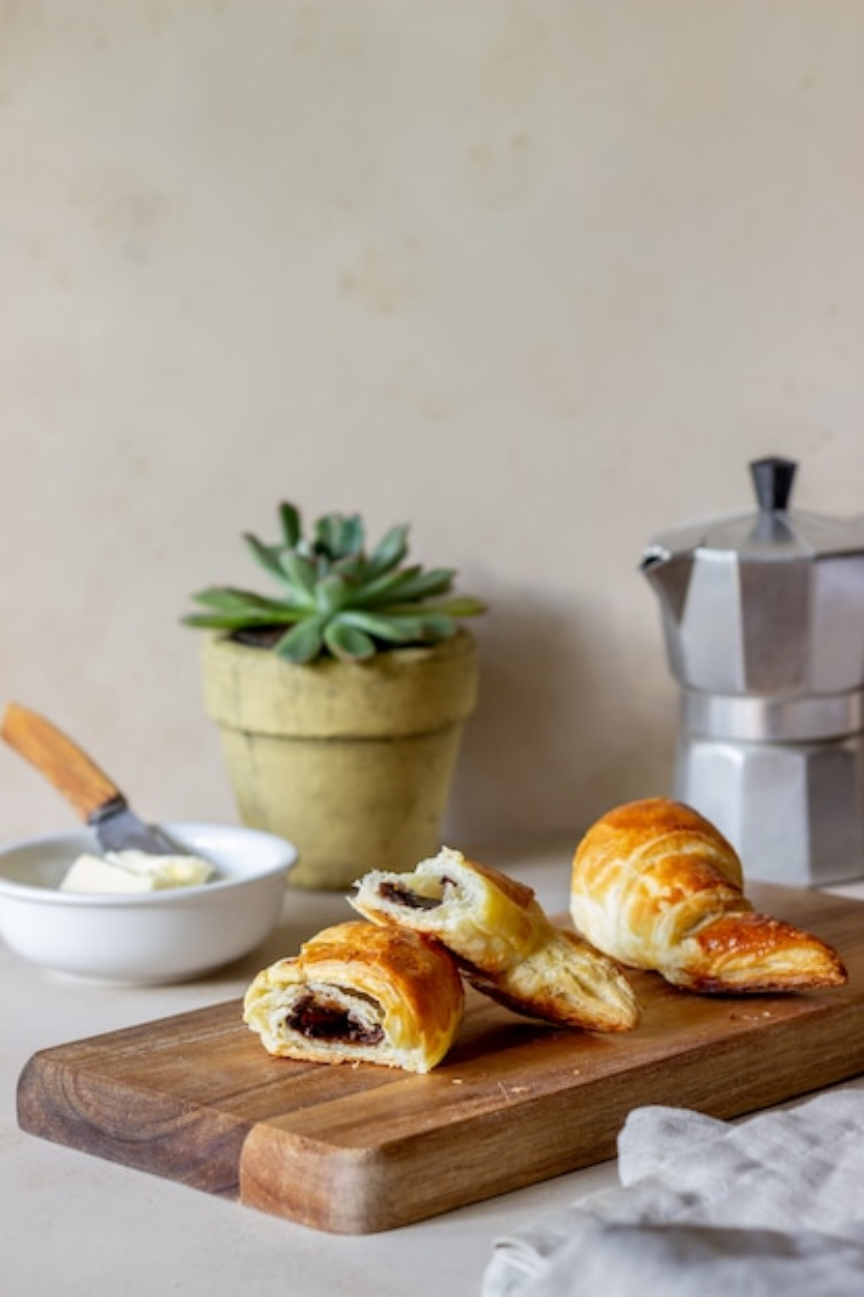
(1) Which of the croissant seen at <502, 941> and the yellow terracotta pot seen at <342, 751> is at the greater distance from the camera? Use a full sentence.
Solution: Ranking the croissant seen at <502, 941> and the yellow terracotta pot seen at <342, 751> by depth, the farther comes out as the yellow terracotta pot.
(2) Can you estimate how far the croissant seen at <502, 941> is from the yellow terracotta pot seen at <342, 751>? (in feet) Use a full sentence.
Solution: The 3D distance between the yellow terracotta pot seen at <342, 751> and the croissant seen at <502, 941> comes to 0.9 feet.
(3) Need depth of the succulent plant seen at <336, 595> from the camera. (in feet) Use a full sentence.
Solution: Along the camera's viewing axis, the succulent plant seen at <336, 595> is 4.3 feet out.
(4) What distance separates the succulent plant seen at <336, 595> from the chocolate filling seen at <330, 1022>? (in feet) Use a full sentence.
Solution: The estimated distance from the chocolate filling seen at <330, 1022> to the succulent plant seen at <336, 595> is 1.0 feet.
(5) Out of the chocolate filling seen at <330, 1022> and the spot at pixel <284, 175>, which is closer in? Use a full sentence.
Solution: Comparing the chocolate filling seen at <330, 1022> with the spot at pixel <284, 175>, the nearer to the camera is the chocolate filling seen at <330, 1022>.
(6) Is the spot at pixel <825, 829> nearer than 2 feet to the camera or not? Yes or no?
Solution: no
